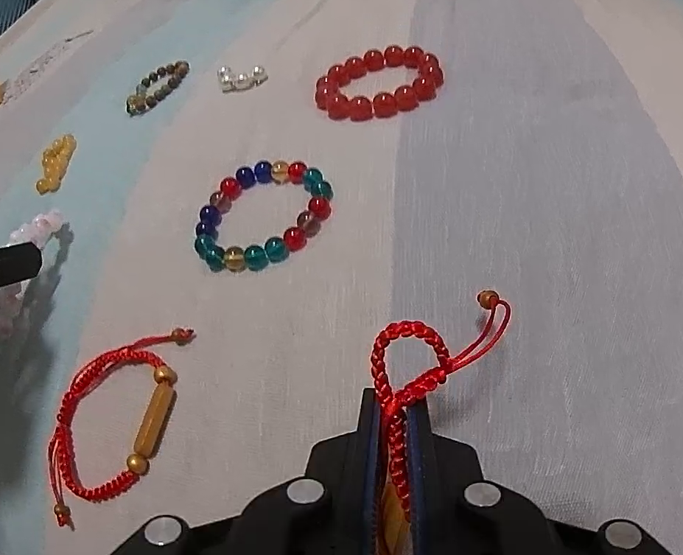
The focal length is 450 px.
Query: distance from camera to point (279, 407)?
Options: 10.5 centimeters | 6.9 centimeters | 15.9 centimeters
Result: 15.9 centimeters
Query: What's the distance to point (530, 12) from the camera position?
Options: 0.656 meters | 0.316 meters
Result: 0.316 meters
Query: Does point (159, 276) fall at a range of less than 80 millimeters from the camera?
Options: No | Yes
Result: No
